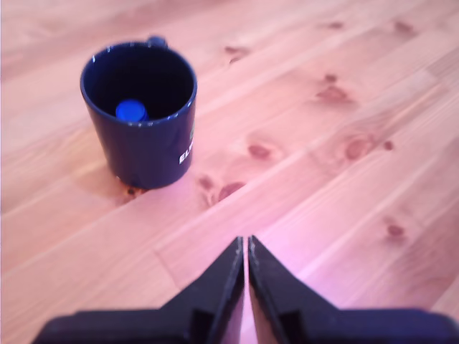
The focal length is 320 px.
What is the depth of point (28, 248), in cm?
25.9
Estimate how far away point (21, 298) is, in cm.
24.1
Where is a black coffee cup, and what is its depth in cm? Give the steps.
Position in the image: (138, 85)
Edge pixels: (123, 43), (174, 181)
Size in pixels = sqrt((174 - 123)^2 + (181 - 43)^2) = 147 px
True size: about 12.1 cm
Distance from the camera = focal length * true size / size in pixels = 320 * 12.1 / 147 = 26.3 cm
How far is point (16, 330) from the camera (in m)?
0.231
